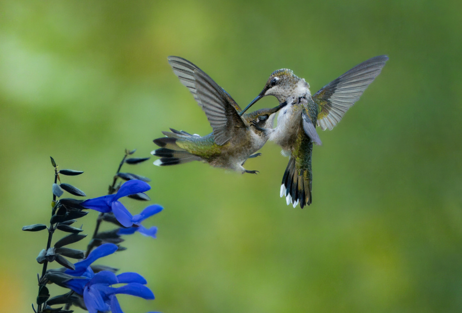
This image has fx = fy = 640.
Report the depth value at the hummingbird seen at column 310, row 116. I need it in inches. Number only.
12.8

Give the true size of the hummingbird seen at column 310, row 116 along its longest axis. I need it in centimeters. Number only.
8.7

